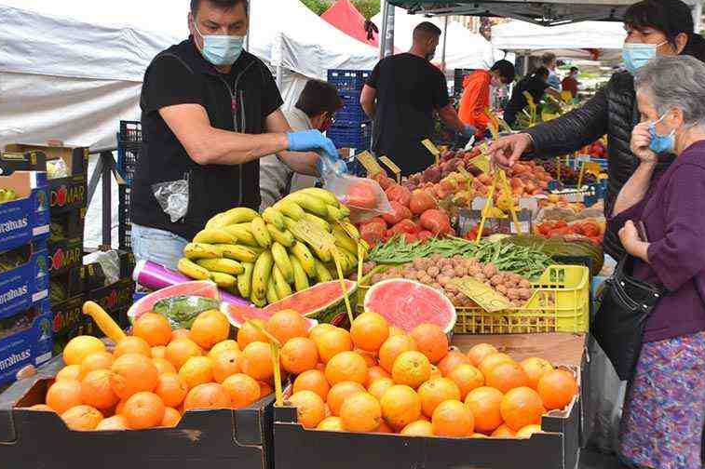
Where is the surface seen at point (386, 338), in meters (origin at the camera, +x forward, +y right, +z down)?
(2.62, 0.10, 0.32)

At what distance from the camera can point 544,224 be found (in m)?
4.74

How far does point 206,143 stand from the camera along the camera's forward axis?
3647 millimetres

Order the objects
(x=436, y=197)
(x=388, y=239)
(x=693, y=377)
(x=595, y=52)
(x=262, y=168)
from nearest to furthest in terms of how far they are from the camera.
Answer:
(x=693, y=377) < (x=388, y=239) < (x=436, y=197) < (x=262, y=168) < (x=595, y=52)

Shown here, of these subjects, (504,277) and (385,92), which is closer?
(504,277)

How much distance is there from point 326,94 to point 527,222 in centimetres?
227

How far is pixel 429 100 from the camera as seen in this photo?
301 inches

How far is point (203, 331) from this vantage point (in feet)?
8.84

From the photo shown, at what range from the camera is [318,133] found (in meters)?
3.73

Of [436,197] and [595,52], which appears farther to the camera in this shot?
[595,52]

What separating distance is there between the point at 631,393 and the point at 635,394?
1.0 inches

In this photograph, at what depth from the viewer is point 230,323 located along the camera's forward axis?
2.87 m

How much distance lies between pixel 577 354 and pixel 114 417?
145 centimetres

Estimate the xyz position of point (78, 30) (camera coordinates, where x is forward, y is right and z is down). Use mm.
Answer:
(7513, -2365, -1767)

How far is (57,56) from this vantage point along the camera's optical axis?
735 centimetres

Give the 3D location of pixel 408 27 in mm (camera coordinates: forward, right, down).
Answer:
(20569, 1336, -4952)

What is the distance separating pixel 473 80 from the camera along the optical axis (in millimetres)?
10517

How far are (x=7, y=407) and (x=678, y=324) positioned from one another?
2195 mm

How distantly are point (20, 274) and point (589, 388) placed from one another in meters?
3.08

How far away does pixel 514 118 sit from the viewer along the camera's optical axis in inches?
451

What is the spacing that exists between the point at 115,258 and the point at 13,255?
1.26 meters

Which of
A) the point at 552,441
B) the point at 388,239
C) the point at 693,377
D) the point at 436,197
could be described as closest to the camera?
the point at 552,441

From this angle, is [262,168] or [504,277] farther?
[262,168]
